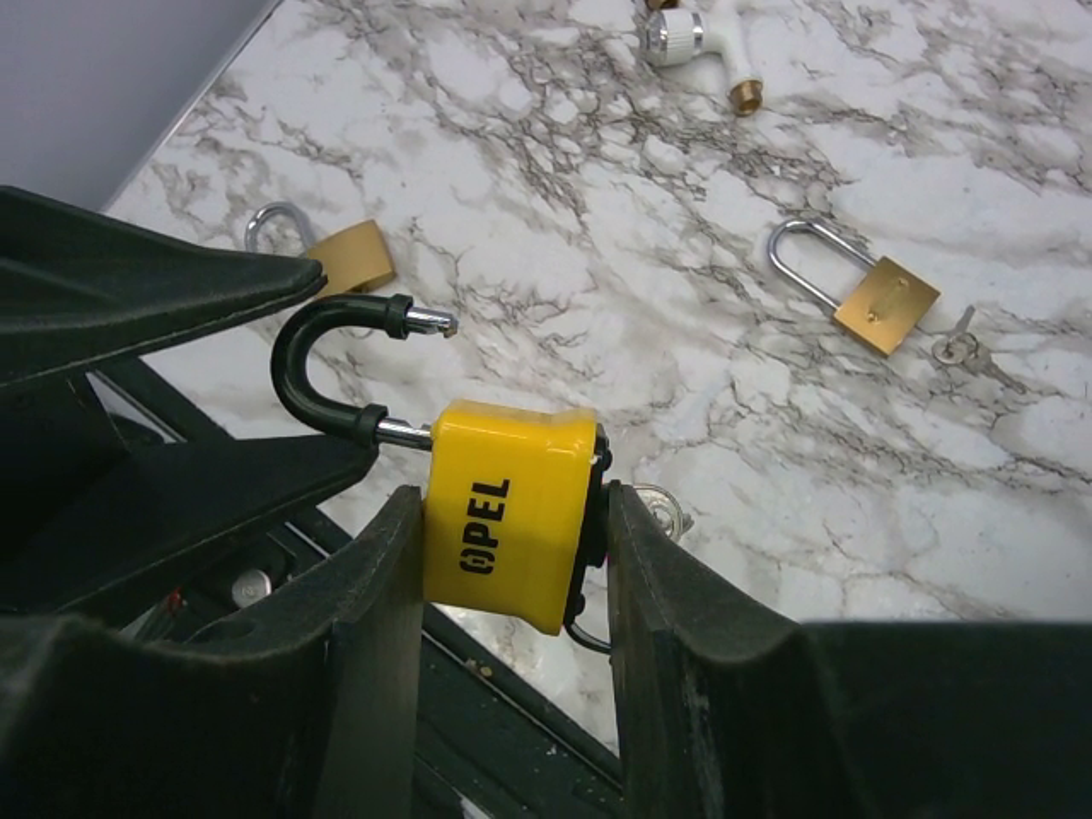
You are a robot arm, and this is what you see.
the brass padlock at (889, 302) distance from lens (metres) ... 0.44
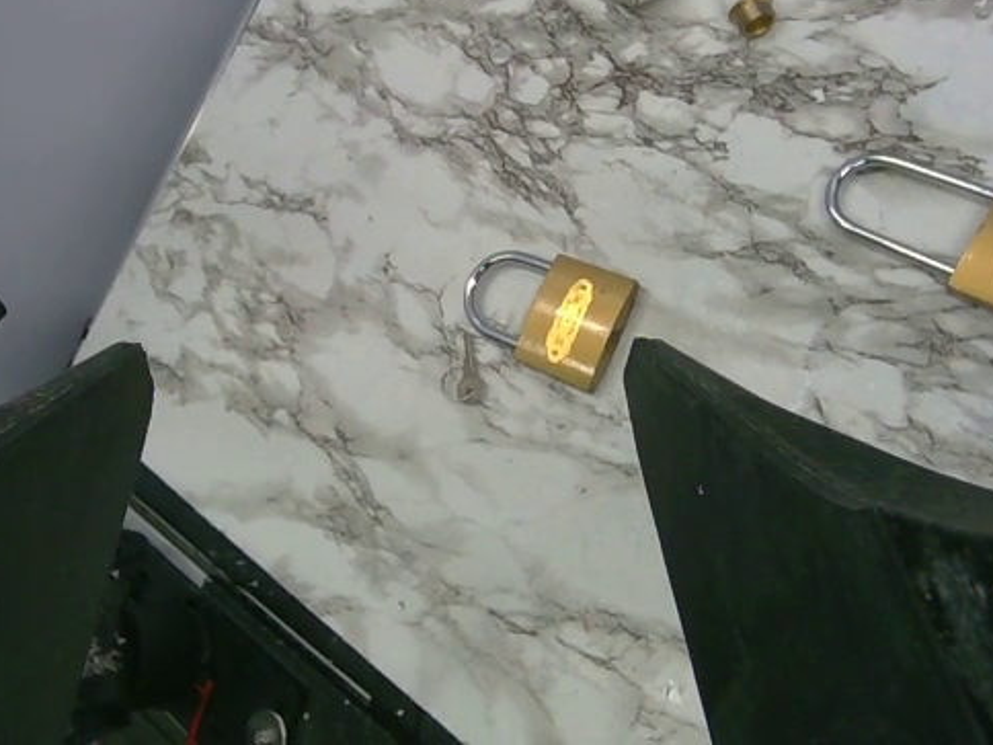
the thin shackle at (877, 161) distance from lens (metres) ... 0.40
